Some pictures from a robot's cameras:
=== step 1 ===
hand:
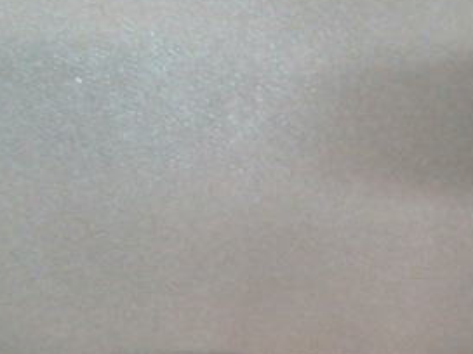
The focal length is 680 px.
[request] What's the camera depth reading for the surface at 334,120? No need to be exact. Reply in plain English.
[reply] Maybe 7 inches.
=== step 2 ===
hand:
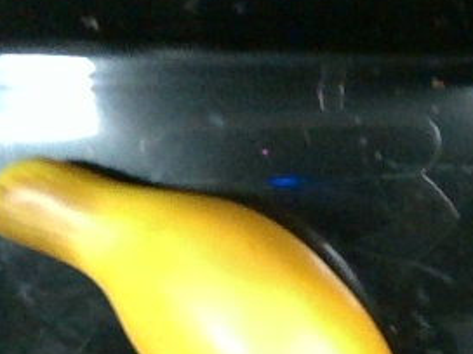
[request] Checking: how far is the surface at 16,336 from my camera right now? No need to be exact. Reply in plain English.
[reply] It's roughly 6 inches from the lens.
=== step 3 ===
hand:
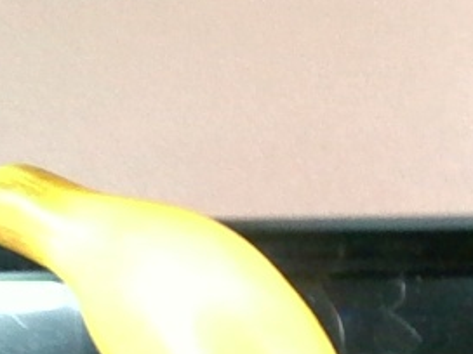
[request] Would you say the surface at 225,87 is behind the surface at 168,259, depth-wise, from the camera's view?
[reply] Yes
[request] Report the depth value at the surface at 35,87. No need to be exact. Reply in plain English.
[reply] It's 12 inches away.
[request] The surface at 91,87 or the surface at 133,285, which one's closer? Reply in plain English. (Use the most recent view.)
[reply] The nearer one is the surface at 133,285.
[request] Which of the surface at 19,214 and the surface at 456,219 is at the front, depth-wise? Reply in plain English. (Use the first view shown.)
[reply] The surface at 456,219, by the look of it.
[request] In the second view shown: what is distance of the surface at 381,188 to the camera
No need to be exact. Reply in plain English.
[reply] About 5 inches.
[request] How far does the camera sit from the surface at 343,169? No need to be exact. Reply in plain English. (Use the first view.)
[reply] The camera is 7 inches from the surface at 343,169.
